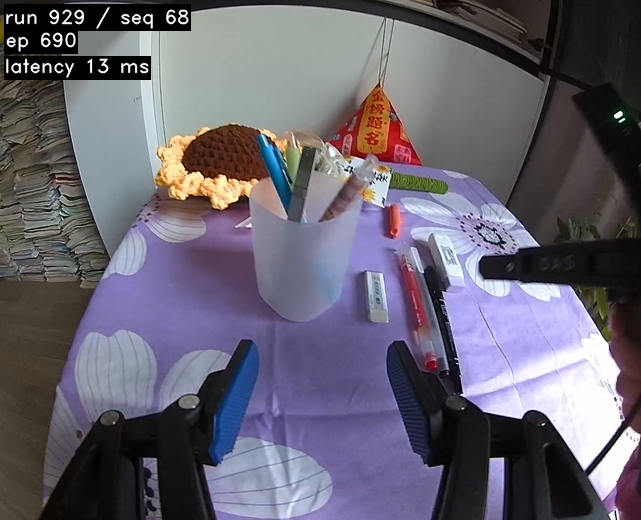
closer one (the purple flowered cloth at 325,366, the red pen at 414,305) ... the purple flowered cloth
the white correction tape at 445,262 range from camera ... 275 mm
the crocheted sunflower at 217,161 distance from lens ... 300 mm
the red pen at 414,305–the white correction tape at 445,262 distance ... 68 mm
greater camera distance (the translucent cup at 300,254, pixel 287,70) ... pixel 287,70
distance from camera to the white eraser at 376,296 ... 240 mm
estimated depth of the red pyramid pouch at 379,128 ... 526 mm
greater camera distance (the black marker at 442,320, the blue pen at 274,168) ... the black marker
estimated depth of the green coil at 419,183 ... 416 mm
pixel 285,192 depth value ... 201 mm
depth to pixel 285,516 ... 112 mm
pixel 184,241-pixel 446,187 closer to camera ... pixel 184,241
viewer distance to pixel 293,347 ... 205 mm
